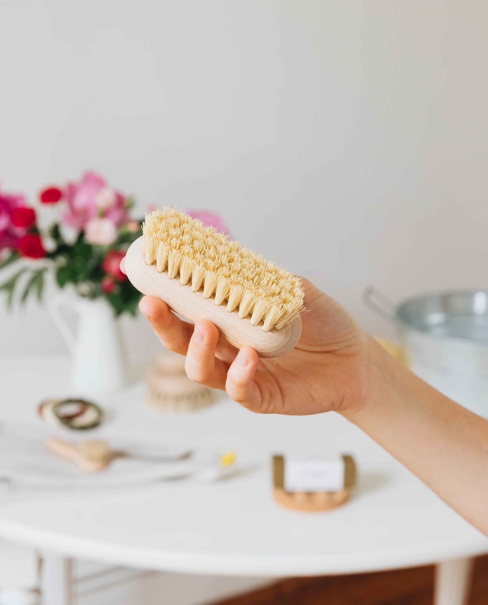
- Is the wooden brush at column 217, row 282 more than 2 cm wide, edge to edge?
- Yes.
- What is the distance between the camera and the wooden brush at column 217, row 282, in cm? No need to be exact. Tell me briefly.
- The wooden brush at column 217, row 282 sits 51 cm from the camera.
